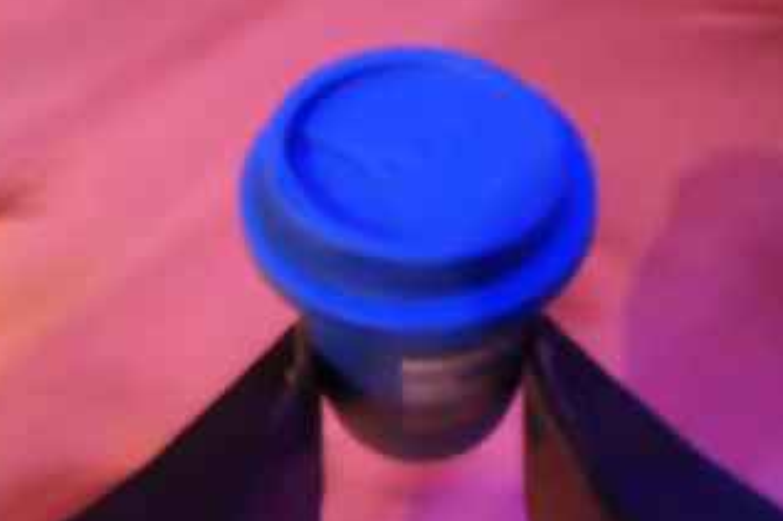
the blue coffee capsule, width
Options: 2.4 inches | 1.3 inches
1.3 inches
